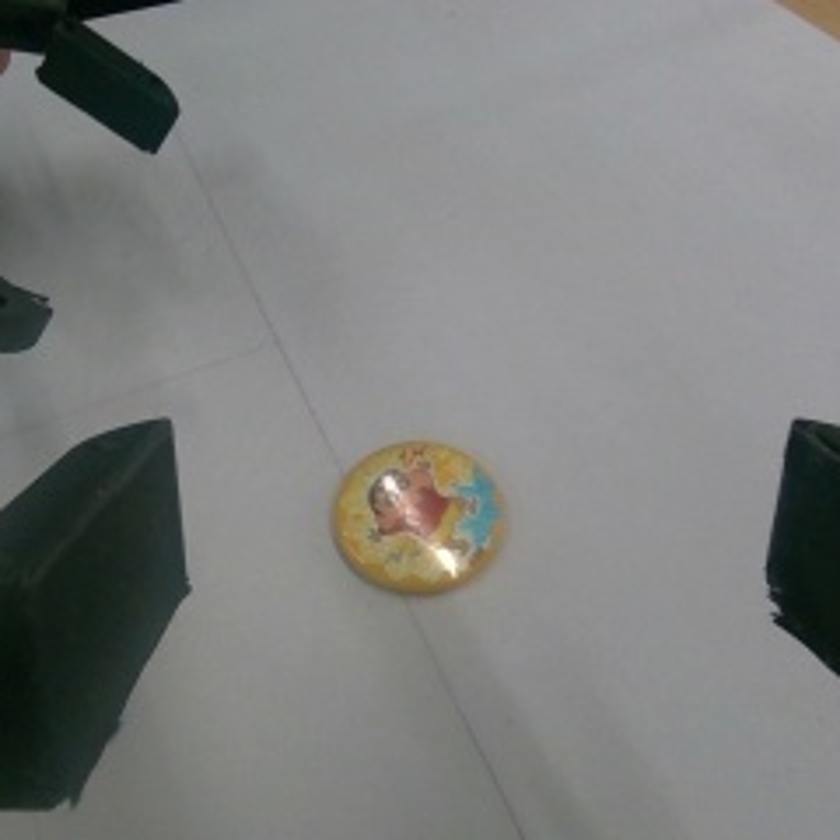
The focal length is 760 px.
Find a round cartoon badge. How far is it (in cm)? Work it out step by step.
Position in the image: (418, 516)
Opposite edges: (334, 518), (502, 518)
Apparent span = 502 - 334 = 168 px
True span: about 4.4 cm
Distance = focal length * true span / apparent span = 760 * 4.4 / 168 = 19.9 cm
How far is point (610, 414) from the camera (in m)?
0.223
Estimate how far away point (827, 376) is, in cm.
23.0
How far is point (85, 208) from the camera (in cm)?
28.3
